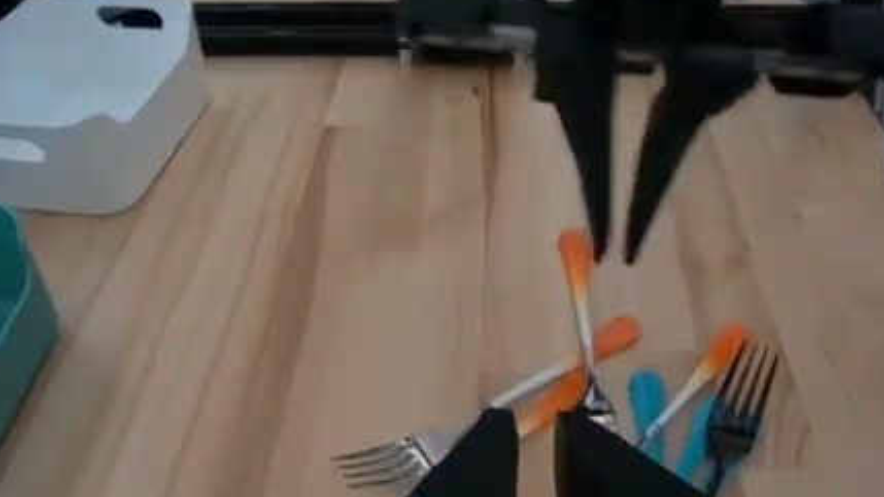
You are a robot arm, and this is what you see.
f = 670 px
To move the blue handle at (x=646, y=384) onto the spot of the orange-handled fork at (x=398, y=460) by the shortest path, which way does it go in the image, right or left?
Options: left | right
left
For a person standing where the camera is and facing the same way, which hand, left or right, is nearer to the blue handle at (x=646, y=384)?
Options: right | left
right
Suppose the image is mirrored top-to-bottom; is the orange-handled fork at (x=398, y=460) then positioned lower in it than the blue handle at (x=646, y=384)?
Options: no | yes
no
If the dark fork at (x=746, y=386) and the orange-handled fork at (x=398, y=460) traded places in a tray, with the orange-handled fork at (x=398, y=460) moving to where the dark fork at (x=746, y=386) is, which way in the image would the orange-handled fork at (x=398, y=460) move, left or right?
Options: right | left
right
